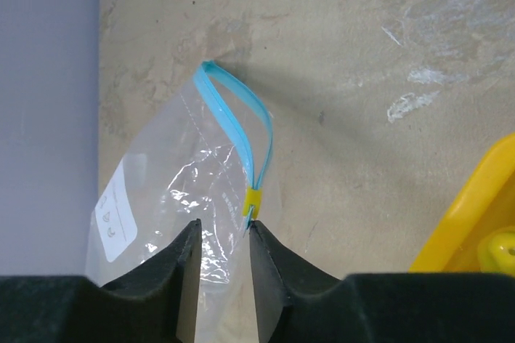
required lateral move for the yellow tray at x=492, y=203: Right
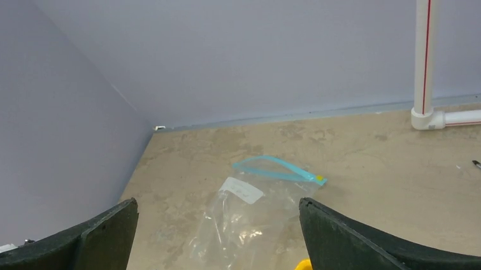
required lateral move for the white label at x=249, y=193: Right
